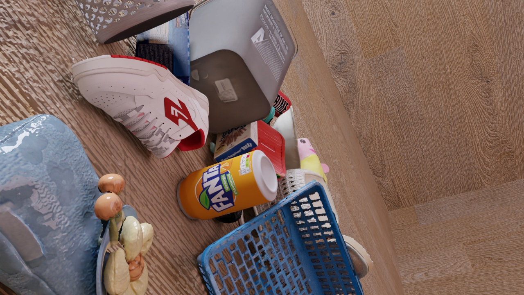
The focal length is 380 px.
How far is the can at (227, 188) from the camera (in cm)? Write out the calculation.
Edges: (178, 204), (275, 171)
True size across the view ≈ 15.6 cm
Size in the image = sqrt((275 - 178)^2 + (204 - 171)^2) = 102 px
Distance = focal length * true size / size in the image = 380 * 15.6 / 102 = 58.1 cm
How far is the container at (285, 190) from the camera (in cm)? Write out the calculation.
Edges: (252, 208), (338, 216)
True size across the view ≈ 18.6 cm
Size in the image = sqrt((338 - 252)^2 + (216 - 208)^2) = 86 px
Distance = focal length * true size / size in the image = 380 * 18.6 / 86 = 82.2 cm
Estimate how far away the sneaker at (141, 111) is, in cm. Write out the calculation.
Edges: (92, 57), (202, 146)
True size across the view ≈ 19.5 cm
Size in the image = sqrt((202 - 92)^2 + (146 - 57)^2) = 141 px
Distance = focal length * true size / size in the image = 380 * 19.5 / 141 = 52.6 cm
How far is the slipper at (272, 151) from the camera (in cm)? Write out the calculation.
Edges: (258, 120), (283, 176)
True size across the view ≈ 12.4 cm
Size in the image = sqrt((283 - 258)^2 + (176 - 120)^2) = 61 px
Distance = focal length * true size / size in the image = 380 * 12.4 / 61 = 77.2 cm
